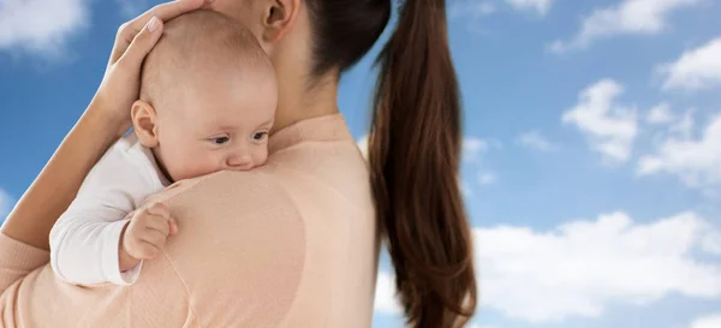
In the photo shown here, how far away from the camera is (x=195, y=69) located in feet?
4.86

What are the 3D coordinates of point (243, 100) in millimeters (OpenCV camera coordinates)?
(-153, -83, 1494)

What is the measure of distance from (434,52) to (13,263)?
2.30ft

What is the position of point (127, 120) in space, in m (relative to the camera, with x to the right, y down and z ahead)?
(-0.33, -0.06, 1.63)

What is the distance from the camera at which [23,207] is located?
1.62m

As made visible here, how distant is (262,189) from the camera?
1435mm

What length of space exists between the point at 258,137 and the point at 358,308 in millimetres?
280

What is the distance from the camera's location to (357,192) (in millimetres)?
1607

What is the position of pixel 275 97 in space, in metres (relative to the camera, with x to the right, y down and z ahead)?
(-0.11, -0.09, 1.54)

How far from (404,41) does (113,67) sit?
46 centimetres

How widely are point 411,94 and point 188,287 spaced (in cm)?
56

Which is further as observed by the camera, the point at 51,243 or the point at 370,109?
the point at 370,109

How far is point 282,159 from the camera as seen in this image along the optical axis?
1.55 metres

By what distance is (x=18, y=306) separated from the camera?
1.54m

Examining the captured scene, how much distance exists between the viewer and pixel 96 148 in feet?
5.28

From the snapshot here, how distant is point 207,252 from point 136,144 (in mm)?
234

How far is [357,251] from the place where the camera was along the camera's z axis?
1.59 meters

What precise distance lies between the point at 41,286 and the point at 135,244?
26 centimetres

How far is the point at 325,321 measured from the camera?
1.49 metres

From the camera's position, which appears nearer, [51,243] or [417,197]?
[51,243]
